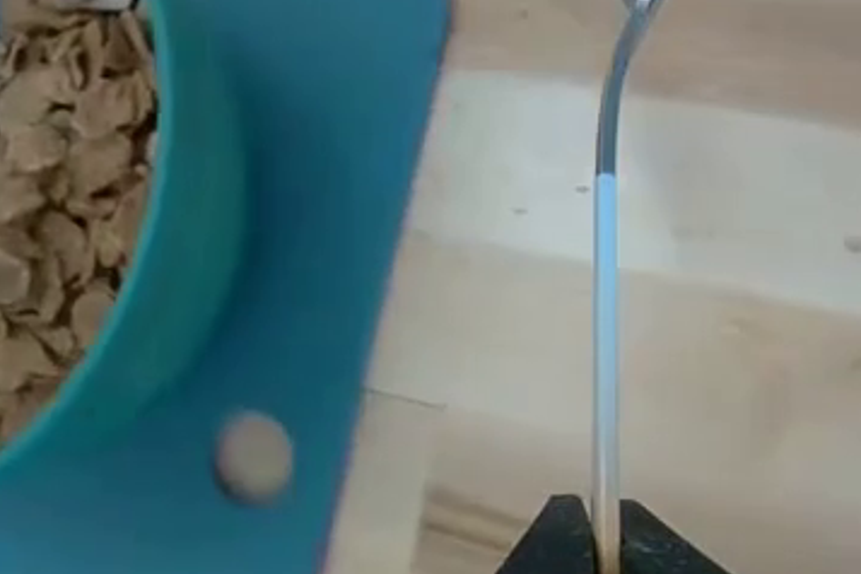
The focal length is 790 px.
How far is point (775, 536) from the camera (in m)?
0.186
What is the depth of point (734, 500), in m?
0.188
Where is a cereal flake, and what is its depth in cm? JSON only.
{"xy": [252, 452], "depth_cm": 21.4}
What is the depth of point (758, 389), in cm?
18.7
